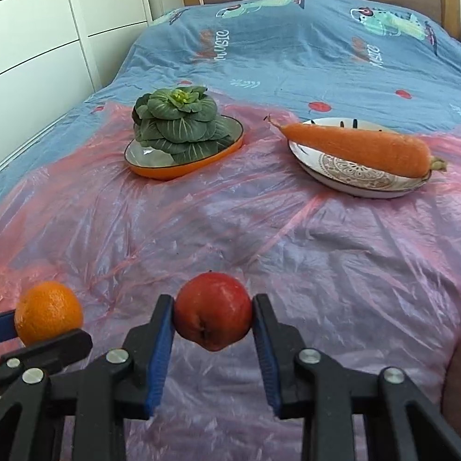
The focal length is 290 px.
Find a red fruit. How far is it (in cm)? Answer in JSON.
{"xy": [214, 305], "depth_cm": 10.3}
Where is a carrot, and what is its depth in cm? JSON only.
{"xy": [389, 151], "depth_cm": 26.8}
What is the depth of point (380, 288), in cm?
18.3
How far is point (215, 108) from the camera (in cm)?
36.6
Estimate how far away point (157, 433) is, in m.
0.15
